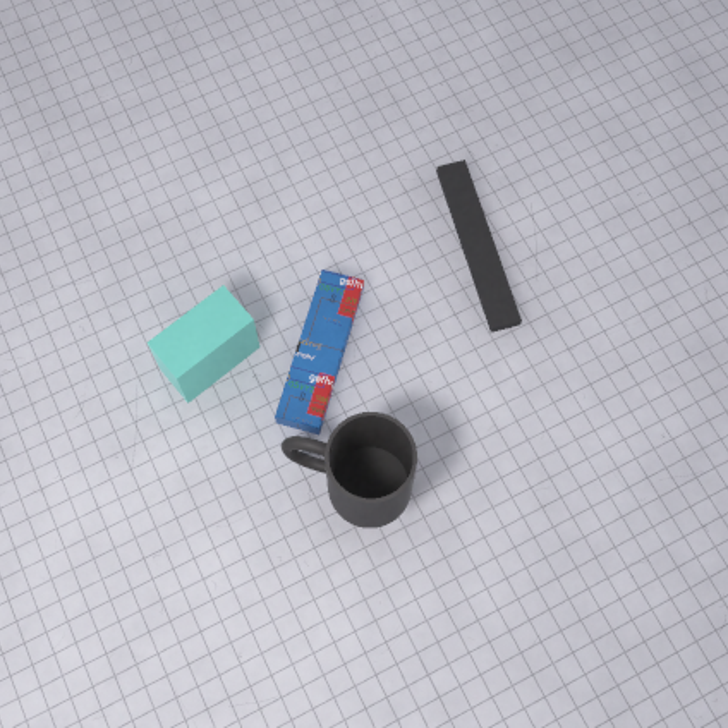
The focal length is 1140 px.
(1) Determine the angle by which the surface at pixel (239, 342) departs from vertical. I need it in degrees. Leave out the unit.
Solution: 1
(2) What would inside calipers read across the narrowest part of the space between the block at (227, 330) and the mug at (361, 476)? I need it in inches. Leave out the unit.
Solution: 3.5
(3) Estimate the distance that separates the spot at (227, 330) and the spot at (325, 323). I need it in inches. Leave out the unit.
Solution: 3.5
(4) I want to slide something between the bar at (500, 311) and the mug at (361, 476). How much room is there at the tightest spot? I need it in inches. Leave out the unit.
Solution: 5.2
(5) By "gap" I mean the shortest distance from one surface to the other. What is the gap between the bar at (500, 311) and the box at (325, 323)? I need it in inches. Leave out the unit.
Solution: 3.6
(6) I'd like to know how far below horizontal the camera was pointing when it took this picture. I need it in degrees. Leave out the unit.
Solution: 71
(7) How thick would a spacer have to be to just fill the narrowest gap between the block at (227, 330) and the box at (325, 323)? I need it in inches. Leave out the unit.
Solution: 1.3
